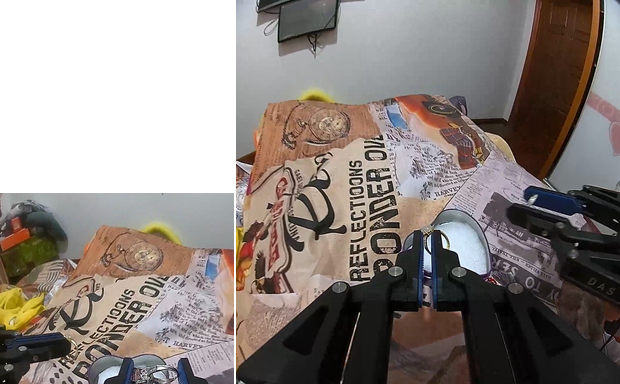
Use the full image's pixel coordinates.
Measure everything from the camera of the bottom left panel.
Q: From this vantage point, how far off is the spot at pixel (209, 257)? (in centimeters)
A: 64.0 cm
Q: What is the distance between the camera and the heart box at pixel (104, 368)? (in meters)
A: 0.222 m
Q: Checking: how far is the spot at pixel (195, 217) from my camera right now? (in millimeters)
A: 1169 mm
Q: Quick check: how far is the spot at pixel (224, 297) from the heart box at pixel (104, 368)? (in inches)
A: 13.4 in
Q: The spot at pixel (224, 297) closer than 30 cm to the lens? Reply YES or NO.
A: NO
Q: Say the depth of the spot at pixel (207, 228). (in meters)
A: 1.167 m
